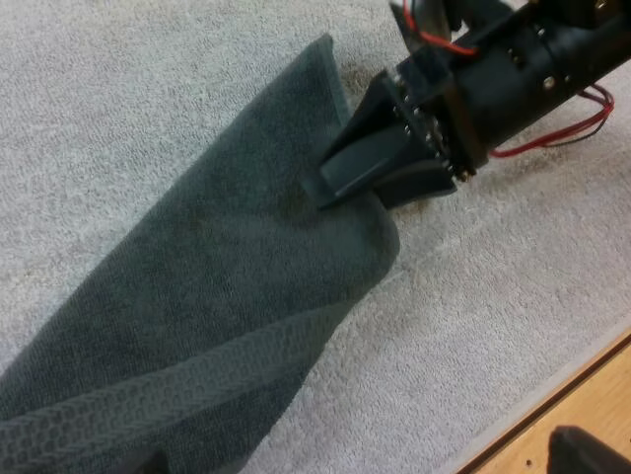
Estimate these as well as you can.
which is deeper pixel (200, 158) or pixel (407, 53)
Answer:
Pixel (407, 53).
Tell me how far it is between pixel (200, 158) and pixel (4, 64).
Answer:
11.5 cm.
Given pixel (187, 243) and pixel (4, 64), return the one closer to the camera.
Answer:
Pixel (187, 243).
